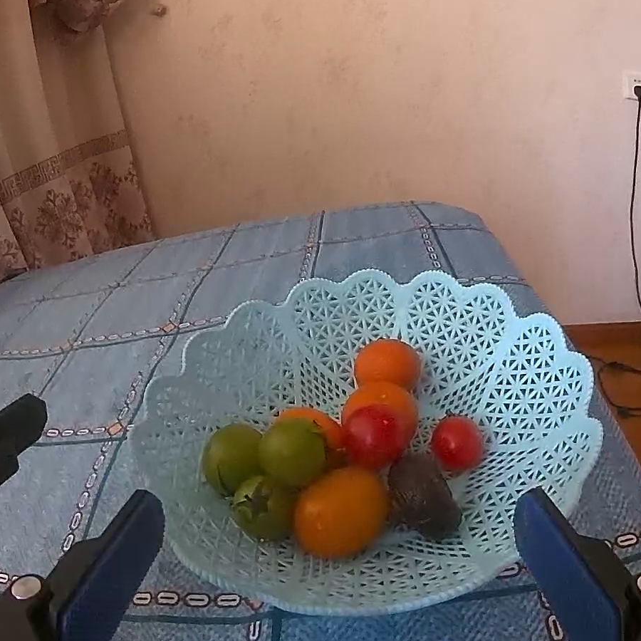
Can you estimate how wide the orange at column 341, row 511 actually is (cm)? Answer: 4.3 centimetres, roughly.
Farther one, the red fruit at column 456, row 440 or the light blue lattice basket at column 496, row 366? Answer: The light blue lattice basket is the farther one.
